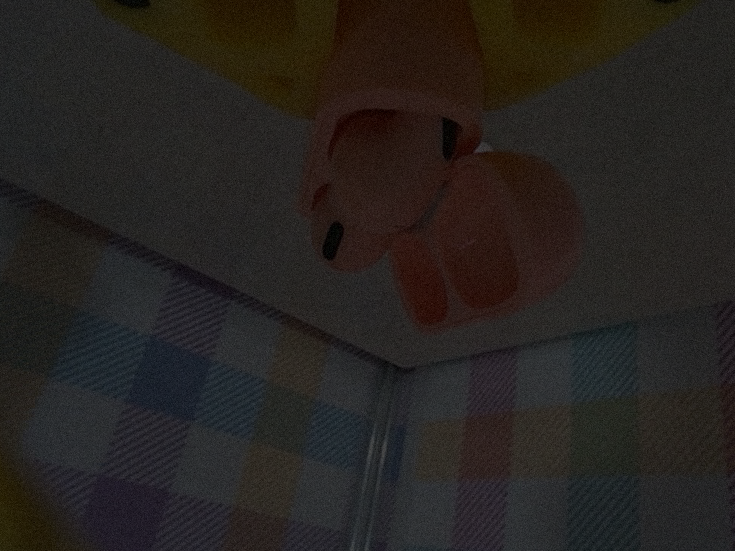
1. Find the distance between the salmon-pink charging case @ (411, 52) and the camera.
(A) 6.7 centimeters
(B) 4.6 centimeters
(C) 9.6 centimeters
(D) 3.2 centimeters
A
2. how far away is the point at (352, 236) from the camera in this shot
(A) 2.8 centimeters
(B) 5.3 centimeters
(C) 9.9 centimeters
C
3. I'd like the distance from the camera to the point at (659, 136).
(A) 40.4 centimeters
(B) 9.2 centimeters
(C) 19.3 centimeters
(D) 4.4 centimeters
A
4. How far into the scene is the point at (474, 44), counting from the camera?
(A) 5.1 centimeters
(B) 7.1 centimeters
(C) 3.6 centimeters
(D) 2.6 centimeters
B
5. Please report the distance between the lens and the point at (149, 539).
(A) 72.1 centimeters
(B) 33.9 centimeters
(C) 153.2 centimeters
A
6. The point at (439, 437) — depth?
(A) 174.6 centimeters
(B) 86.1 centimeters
B
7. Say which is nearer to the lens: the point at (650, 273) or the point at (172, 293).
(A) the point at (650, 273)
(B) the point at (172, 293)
A
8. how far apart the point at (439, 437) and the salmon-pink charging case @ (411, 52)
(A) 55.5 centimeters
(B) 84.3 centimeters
B
